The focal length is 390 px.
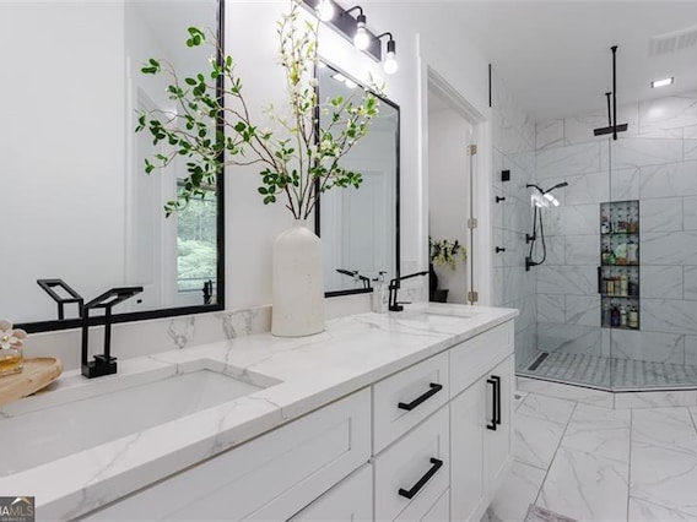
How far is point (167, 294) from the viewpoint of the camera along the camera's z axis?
3.34ft

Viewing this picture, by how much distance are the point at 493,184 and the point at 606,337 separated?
81.8 inches

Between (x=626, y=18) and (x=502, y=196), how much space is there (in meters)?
1.35

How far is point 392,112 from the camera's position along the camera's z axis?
6.28ft

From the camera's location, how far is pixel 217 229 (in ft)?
3.72

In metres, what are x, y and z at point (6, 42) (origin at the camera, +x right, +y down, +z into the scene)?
(-0.66, -0.43, 0.76)

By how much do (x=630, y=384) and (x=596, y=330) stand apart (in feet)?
3.23

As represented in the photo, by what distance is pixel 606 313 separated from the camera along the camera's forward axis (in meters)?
3.82

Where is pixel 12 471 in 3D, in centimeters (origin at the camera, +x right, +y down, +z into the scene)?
(-51, 32, 59)

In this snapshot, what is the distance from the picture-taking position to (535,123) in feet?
13.9

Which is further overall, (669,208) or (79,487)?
(669,208)

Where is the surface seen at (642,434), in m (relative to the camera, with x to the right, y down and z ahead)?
(1.75, 1.04, 2.31)

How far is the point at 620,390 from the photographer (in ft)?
9.13

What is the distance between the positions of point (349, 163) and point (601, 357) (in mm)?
3495

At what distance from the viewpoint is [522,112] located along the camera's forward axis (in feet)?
12.7

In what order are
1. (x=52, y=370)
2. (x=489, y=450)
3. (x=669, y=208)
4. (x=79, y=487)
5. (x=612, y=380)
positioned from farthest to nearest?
1. (x=669, y=208)
2. (x=612, y=380)
3. (x=489, y=450)
4. (x=52, y=370)
5. (x=79, y=487)

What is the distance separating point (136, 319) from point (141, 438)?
19.4 inches

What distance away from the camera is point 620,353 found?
375cm

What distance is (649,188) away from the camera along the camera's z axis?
143 inches

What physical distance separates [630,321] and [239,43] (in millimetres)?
4169

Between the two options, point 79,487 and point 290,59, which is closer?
point 79,487

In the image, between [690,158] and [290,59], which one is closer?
[290,59]

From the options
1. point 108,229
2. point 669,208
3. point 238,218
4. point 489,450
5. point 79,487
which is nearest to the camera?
point 79,487
